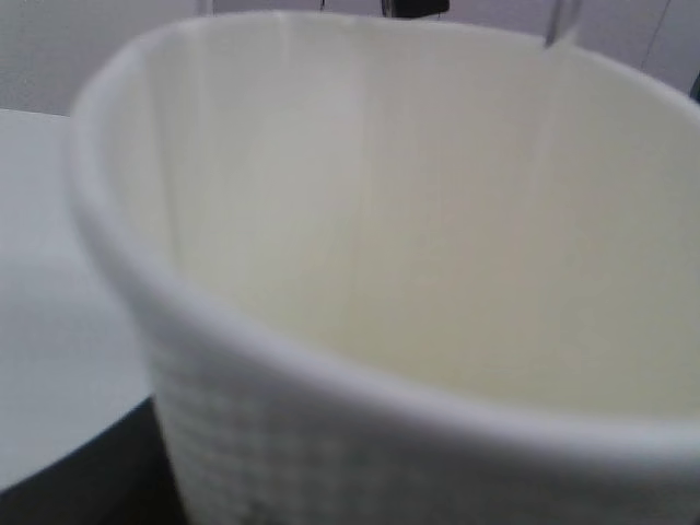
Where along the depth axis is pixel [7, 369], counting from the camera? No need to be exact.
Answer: It's roughly 26 centimetres from the lens.
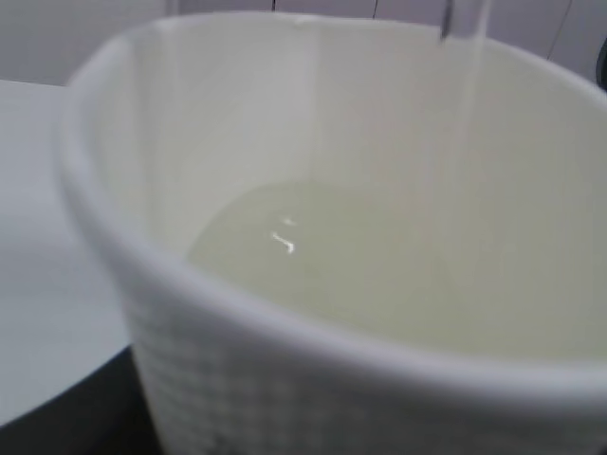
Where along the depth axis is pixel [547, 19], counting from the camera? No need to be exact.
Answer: It's roughly 89 centimetres from the lens.
